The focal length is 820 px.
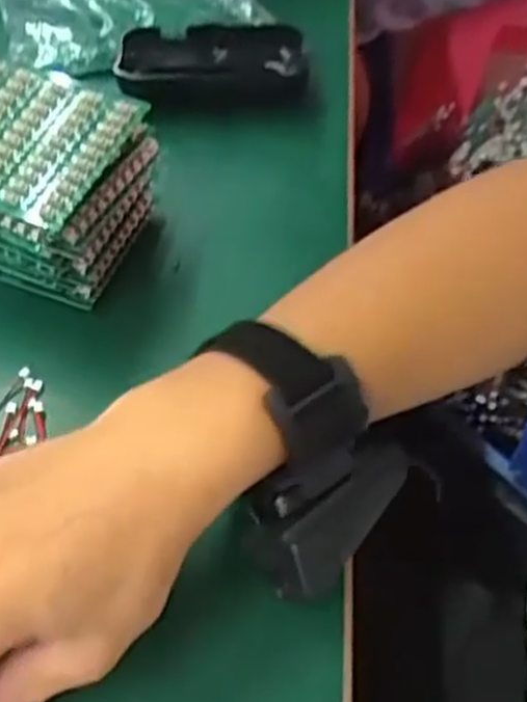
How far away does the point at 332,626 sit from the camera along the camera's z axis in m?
0.305

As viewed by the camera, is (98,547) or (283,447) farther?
(283,447)

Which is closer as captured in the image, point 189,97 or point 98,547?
point 98,547

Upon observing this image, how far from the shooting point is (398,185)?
0.964m

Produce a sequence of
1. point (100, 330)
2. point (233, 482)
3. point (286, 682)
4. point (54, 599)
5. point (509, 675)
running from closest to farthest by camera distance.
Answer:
point (54, 599) < point (233, 482) < point (286, 682) < point (100, 330) < point (509, 675)

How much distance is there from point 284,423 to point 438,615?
0.878ft

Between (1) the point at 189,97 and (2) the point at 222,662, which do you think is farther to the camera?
(1) the point at 189,97

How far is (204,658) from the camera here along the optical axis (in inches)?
11.80

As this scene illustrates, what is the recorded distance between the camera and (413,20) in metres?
1.093

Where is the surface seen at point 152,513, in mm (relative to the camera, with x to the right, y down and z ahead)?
(-35, 51, 253)

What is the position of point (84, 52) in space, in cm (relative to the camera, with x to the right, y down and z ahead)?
(-11.2, -18.6, 50.7)

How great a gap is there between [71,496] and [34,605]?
34 millimetres

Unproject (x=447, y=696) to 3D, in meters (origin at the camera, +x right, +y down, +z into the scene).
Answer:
(0.102, 0.197, 0.483)

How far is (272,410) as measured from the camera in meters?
0.276

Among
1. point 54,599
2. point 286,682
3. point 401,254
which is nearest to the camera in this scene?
point 54,599

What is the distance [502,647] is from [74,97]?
375 millimetres

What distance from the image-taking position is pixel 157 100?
48.2 centimetres

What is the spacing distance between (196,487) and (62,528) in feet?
0.146

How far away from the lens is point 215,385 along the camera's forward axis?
11.11 inches

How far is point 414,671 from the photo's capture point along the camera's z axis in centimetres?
48.8

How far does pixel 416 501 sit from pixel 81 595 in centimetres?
63.1

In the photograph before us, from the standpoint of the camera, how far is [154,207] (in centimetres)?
43.0
